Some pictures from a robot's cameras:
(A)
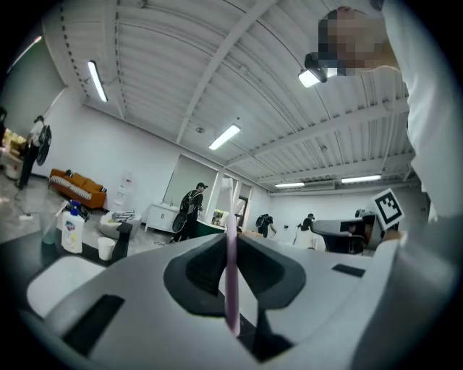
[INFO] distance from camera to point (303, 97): 1.2 meters.
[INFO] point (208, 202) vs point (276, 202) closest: Point (208, 202).
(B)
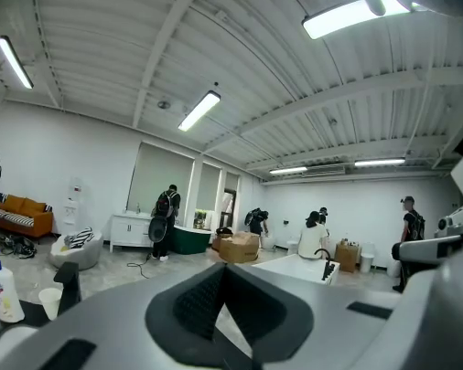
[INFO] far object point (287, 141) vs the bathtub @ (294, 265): Point (287, 141).
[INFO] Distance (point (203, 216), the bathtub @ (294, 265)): 3.0 meters.
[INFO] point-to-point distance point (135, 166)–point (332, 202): 5.6 meters.
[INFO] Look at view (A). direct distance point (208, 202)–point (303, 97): 3.8 meters.
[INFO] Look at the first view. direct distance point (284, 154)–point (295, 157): 0.3 meters.
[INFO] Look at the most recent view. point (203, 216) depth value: 4.1 meters.
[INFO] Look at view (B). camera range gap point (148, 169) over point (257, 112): 0.7 meters.
